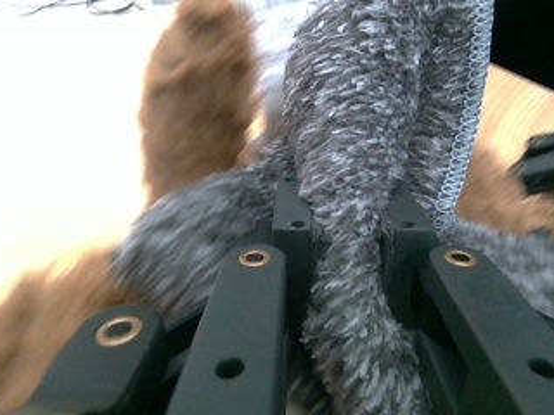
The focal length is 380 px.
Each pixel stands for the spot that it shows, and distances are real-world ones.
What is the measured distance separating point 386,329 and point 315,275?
1.9 centimetres

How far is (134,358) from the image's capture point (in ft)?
0.189

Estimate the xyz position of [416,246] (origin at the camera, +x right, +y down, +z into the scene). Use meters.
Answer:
(0.031, 0.009, 0.081)

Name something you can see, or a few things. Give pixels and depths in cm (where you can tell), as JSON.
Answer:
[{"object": "grey garment", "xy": [362, 156], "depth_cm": 9.2}, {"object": "brown bear", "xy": [193, 95]}]

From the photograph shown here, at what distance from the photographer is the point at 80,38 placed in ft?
1.327

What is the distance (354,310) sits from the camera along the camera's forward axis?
79mm

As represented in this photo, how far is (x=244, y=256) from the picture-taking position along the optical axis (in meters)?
0.080

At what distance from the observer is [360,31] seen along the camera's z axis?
0.096 meters

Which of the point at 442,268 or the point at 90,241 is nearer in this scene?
the point at 442,268

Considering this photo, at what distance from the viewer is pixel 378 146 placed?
0.306 ft

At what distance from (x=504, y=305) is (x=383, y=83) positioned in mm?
61

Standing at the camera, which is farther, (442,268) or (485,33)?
(485,33)

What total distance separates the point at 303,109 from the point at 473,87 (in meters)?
0.056

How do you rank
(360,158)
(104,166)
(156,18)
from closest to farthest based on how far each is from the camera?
1. (360,158)
2. (104,166)
3. (156,18)

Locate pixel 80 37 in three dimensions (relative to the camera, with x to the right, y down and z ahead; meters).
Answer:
(-0.201, -0.176, 0.406)

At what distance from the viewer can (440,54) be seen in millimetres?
111

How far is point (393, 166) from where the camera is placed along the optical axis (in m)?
0.096

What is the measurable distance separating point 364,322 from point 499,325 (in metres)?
0.028
